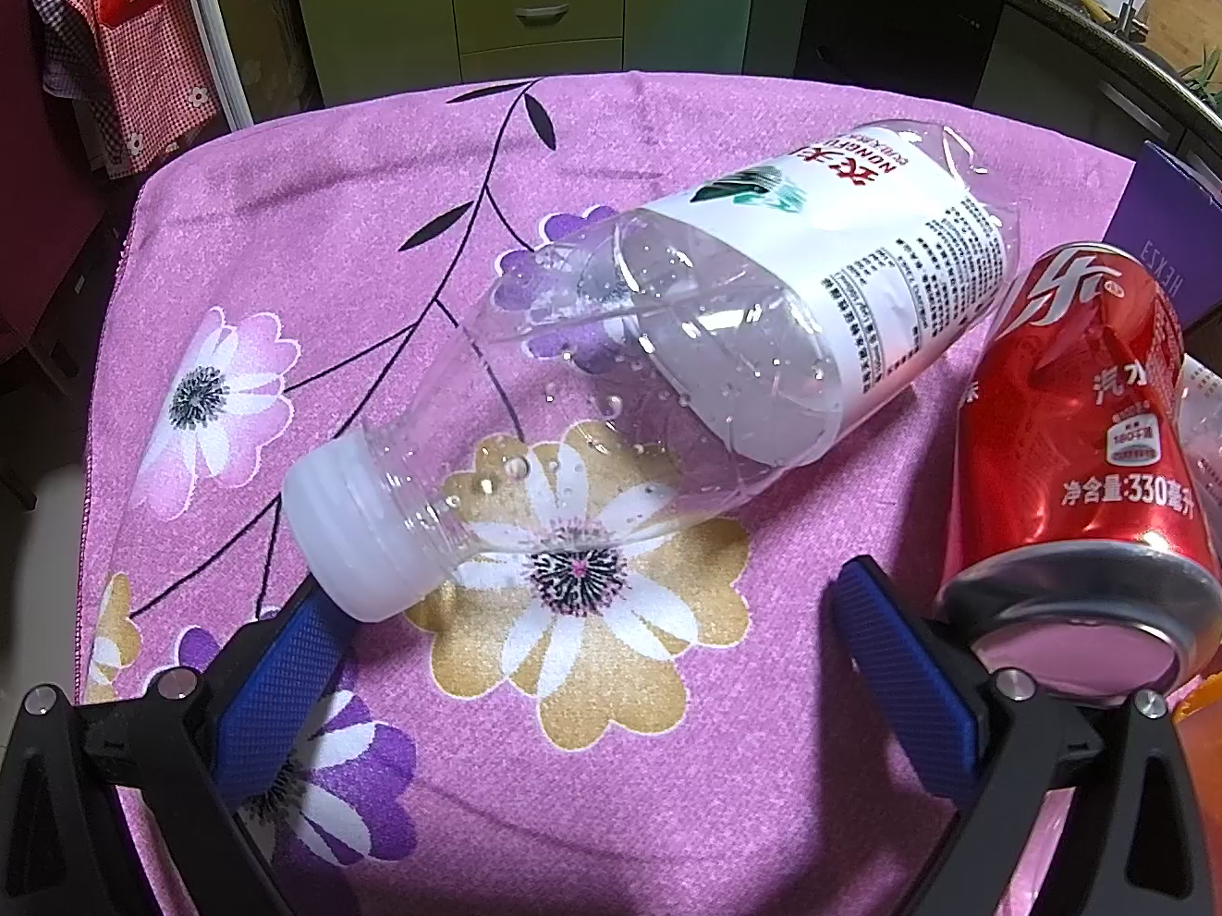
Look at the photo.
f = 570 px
Question: Wider than 80 mm? I mean the bottle at 701,341.
a: No
b: Yes
Answer: a

